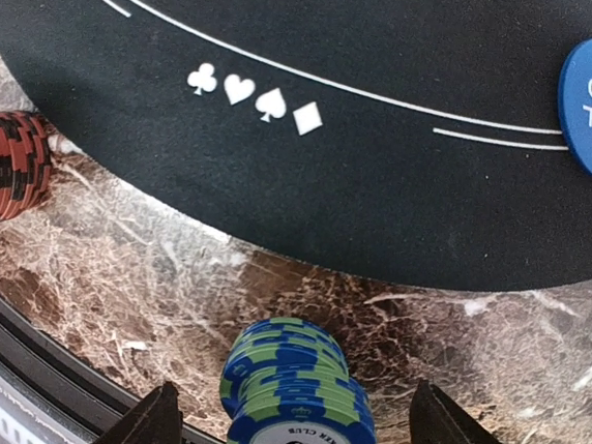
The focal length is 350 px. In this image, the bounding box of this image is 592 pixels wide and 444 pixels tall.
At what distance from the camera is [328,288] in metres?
0.107

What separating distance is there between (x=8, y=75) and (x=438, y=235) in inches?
6.58

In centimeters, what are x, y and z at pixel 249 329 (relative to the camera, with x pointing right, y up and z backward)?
(-1.5, -3.4, -10.8)

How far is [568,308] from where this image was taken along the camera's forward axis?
101mm

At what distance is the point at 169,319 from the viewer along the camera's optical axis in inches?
4.52

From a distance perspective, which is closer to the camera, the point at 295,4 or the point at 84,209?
the point at 295,4

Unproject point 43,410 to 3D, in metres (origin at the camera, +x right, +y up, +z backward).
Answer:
(-0.133, -0.099, -0.136)

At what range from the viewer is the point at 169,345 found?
0.386 feet

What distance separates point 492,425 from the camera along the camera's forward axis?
0.377 ft

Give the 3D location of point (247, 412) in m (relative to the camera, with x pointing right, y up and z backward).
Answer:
(-0.012, -0.046, -0.077)

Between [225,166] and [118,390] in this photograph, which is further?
[118,390]

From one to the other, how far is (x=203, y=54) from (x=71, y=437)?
0.623 feet

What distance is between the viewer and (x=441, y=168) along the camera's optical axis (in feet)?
0.307

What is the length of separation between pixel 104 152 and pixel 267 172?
5.5 cm

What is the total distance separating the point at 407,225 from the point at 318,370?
47 mm

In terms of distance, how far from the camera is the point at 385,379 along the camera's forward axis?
113 millimetres

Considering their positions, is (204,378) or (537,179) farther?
(204,378)

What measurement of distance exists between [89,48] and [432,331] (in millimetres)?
147

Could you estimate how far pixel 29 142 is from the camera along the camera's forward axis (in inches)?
3.71

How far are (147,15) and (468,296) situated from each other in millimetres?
135

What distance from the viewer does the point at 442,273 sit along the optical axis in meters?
0.100
